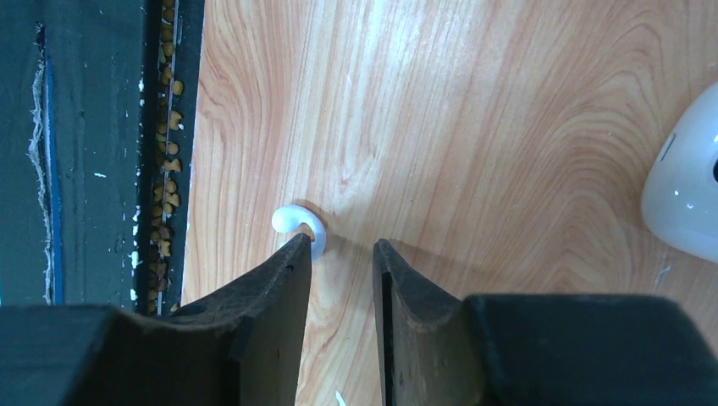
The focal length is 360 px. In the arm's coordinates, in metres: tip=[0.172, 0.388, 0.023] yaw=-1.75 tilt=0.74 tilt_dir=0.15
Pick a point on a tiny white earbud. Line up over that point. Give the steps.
Tiny white earbud: pixel (292, 215)
Where the gripper would land: (348, 238)
Error right in the picture: about -0.025 m
Error up in the picture: about 0.010 m
Picture right, in the arm's axes = (cos(yaw), sin(yaw)) = (cos(-1.75), sin(-1.75)) = (-0.178, -0.984)
Picture up, in the arm's axes = (-sin(yaw), cos(yaw)) = (0.984, -0.178)
Move = error right * picture right + error up * picture up = -0.025 * (-0.178, -0.984) + 0.010 * (0.984, -0.178) = (0.014, 0.023) m
Target = tip + move = (0.172, 0.388) + (0.014, 0.023) = (0.186, 0.411) m
Distance to move = sqrt(0.014^2 + 0.023^2) = 0.027 m
Already lined up (within 0.02 m)? 0.027 >= 0.02, so no
